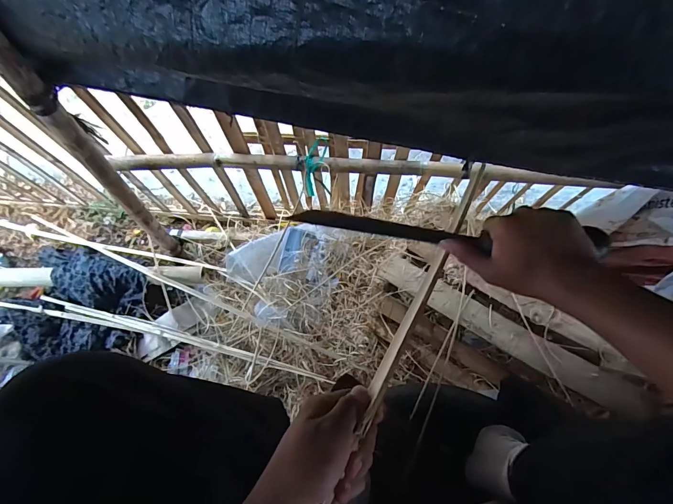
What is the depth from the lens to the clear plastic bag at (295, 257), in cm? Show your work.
Edge pixels: (224, 257), (346, 252)
Physical size across the line of sight ~ 39.7 cm
Size in pixels = sqrt((346 - 224)**2 + (257 - 252)**2) = 122 px
Focal length ~ 370 px
Depth = focal length * physical size / size in pixels = 370 * 39.7 / 122 = 120.4 cm
